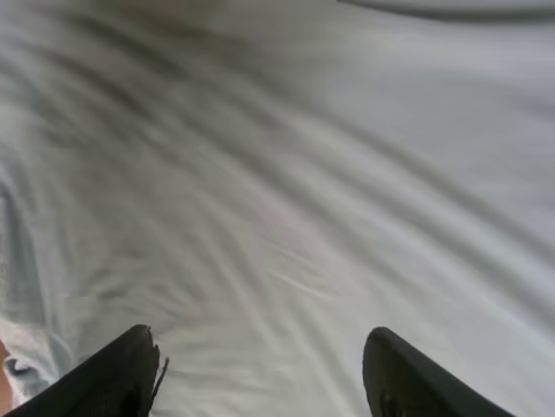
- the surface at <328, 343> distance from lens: 0.240 m.
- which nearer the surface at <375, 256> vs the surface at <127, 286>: The surface at <375, 256>.
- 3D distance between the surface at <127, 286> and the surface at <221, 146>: 0.156 m.
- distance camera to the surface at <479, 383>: 0.204 m.
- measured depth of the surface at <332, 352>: 0.240 m.
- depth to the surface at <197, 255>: 0.276 m.
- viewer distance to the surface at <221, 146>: 0.250 m.
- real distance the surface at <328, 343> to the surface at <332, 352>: 0.006 m.
